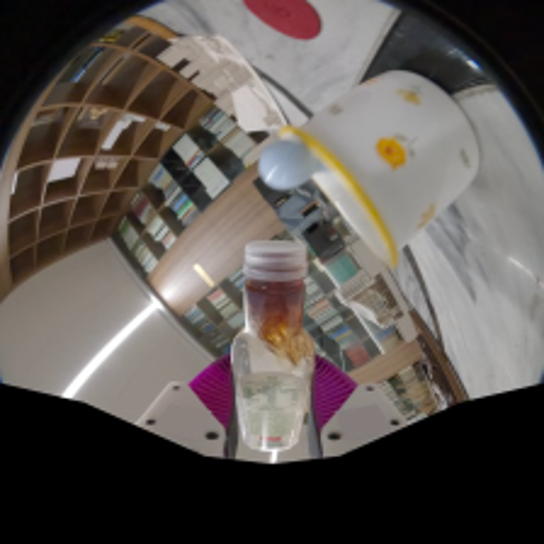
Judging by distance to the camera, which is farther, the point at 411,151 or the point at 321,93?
the point at 321,93

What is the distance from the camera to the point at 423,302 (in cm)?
45.0

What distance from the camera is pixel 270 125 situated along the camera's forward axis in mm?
467

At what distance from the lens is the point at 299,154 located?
0.239 feet

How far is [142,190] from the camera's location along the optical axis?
7.581 ft

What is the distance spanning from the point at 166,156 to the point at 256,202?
1.456m

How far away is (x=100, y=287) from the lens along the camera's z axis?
215.9 cm

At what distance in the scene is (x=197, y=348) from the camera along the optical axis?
9.834ft

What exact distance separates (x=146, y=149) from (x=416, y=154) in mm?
2877

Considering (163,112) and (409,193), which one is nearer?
(409,193)

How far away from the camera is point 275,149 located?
74mm

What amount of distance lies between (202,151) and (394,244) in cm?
255.7

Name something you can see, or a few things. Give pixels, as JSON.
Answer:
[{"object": "small clear bottle", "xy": [273, 341]}]

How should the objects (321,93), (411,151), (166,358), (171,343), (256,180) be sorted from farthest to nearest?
(171,343)
(166,358)
(256,180)
(321,93)
(411,151)

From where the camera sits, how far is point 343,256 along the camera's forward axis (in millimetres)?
2261

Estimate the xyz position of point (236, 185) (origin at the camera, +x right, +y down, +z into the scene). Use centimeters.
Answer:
(-38.6, -92.8, 215.5)

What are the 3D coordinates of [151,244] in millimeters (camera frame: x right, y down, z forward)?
(-1675, -379, 2599)

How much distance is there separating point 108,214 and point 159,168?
0.948 meters
